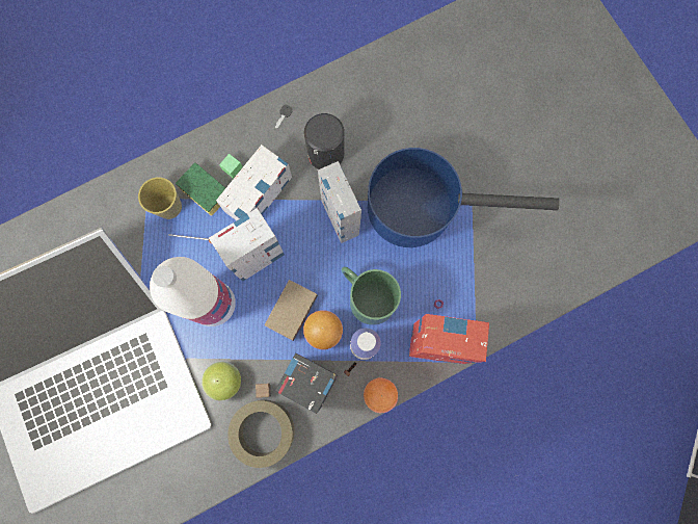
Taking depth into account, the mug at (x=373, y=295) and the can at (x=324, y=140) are 11.9in apart.
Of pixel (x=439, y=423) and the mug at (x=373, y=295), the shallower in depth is the mug at (x=373, y=295).
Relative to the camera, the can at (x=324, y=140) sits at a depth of 41.7in.
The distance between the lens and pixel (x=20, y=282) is 37.2in.
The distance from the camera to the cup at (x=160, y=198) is 44.9in.
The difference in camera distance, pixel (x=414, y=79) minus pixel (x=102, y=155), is -32.7in.
